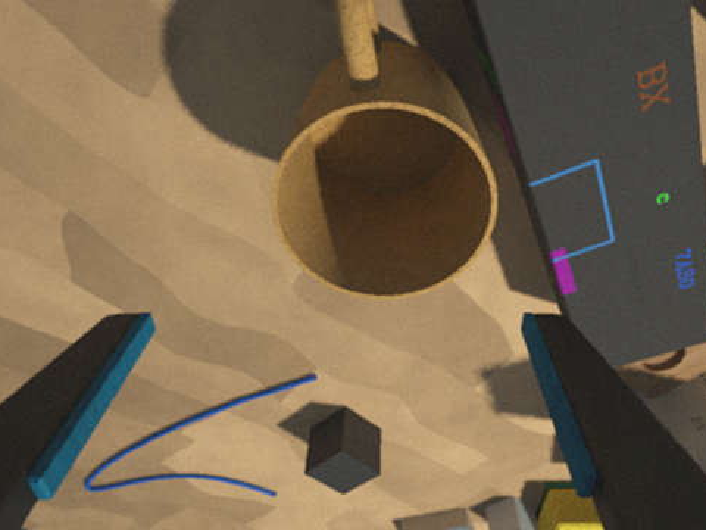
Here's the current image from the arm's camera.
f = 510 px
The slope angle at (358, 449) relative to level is 89°.
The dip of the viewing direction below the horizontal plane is 54°.
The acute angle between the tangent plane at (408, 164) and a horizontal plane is 0°.
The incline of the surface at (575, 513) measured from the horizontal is 90°.
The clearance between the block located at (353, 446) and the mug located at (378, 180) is 0.168 m.
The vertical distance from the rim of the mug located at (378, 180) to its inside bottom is 0.079 m.
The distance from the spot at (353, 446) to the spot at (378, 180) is 0.186 m.
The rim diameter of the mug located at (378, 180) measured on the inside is 0.073 m.
